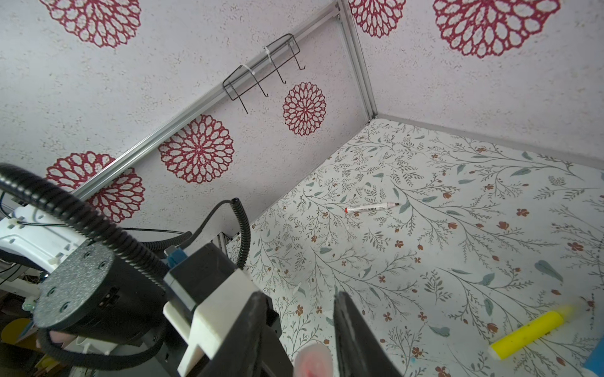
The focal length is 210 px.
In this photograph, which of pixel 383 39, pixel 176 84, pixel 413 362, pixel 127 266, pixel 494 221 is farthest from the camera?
pixel 383 39

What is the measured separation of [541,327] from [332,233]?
358 millimetres

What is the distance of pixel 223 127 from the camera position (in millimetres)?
651

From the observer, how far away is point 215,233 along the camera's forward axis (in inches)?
30.53

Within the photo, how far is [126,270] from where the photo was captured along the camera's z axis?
0.523ft

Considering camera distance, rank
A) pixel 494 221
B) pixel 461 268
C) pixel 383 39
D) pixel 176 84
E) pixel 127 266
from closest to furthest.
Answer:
pixel 127 266
pixel 461 268
pixel 494 221
pixel 176 84
pixel 383 39

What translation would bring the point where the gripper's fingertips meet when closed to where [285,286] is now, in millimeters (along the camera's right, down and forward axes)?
(-33, 181, 411)

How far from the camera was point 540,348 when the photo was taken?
0.271m

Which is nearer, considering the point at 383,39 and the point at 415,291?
the point at 415,291

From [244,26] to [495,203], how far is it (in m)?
0.710

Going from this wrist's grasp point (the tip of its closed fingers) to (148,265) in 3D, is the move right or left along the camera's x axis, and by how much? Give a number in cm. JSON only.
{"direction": "left", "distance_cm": 8.5}

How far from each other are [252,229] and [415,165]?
0.526 metres

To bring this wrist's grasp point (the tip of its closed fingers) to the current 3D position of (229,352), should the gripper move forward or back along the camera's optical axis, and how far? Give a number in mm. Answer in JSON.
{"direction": "back", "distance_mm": 33}

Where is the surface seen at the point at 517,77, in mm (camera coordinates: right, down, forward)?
(436, -199, 422)

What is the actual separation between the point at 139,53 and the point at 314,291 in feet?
2.183

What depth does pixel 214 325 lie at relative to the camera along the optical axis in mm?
100

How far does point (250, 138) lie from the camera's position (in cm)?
70.0

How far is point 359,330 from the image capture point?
69 millimetres

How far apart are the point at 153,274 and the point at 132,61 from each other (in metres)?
0.595

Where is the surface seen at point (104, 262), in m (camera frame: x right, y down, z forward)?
(-0.141, 0.054, 0.152)

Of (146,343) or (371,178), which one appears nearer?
(146,343)

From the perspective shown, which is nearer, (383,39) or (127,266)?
(127,266)

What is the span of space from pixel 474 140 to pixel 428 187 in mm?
171

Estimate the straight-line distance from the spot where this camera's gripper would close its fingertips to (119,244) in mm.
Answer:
94

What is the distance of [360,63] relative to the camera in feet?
2.429

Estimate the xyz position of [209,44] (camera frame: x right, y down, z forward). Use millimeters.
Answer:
(-242, -344, 560)

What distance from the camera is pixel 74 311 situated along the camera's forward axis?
0.131 meters
